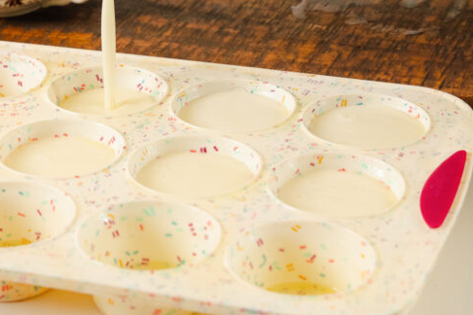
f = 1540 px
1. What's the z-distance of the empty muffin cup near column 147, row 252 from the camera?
75.3 cm.
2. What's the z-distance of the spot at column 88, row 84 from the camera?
86.7 cm.
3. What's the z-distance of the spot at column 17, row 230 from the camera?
77.1 cm.
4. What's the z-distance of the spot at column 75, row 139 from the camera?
82.1 cm.
